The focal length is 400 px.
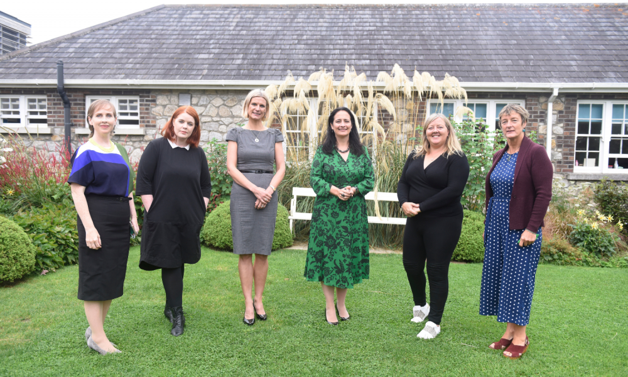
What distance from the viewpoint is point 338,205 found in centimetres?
329

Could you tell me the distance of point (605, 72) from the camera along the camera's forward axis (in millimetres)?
8664

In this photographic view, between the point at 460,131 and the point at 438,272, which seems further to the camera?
the point at 460,131

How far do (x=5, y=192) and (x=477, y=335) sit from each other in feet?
22.6

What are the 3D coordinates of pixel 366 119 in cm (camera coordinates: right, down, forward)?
(82, -108, 621)

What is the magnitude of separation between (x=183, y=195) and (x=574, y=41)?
10578mm

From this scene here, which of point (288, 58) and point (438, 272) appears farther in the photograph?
point (288, 58)

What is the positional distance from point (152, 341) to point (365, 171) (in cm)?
210

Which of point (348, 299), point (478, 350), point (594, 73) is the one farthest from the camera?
point (594, 73)

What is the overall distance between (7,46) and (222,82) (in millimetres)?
10361

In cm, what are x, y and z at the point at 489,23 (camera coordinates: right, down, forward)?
(468, -440, 1066)

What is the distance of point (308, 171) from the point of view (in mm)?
6473

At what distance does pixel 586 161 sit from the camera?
28.8 feet

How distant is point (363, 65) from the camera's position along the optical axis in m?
9.22

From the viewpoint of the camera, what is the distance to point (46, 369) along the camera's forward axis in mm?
2473

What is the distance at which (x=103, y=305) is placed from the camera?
271cm

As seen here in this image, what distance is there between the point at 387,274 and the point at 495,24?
28.7 ft

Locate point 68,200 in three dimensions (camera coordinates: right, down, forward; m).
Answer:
(-3.70, 0.18, 6.03)

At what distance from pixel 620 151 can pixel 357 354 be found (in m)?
8.96

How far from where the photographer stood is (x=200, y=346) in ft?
9.34

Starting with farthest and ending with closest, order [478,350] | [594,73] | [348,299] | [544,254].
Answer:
[594,73] → [544,254] → [348,299] → [478,350]

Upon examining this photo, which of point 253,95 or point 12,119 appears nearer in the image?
point 253,95

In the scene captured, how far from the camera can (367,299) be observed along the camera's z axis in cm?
402
